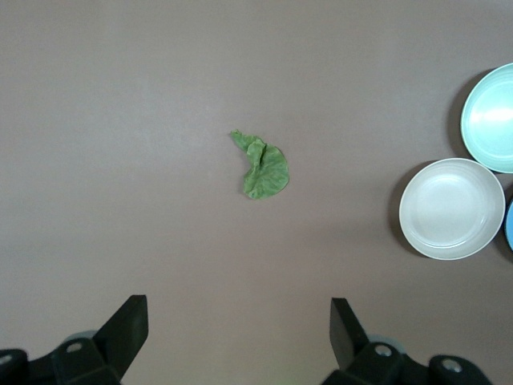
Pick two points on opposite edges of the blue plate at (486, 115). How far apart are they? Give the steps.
Actual span: about 16.5 cm
Edge pixels: (486, 75), (486, 167)
Apparent span = 167 - 75 = 92 px
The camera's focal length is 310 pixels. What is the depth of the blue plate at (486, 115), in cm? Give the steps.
Depth = focal length * actual span / apparent span = 310 * 16.5 / 92 = 55.6 cm
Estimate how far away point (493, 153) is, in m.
0.58
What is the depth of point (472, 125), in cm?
57.8
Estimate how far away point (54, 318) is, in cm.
67.9
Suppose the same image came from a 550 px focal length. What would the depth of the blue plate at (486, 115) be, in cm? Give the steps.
Depth = focal length * actual span / apparent span = 550 * 16.5 / 92 = 98.6 cm
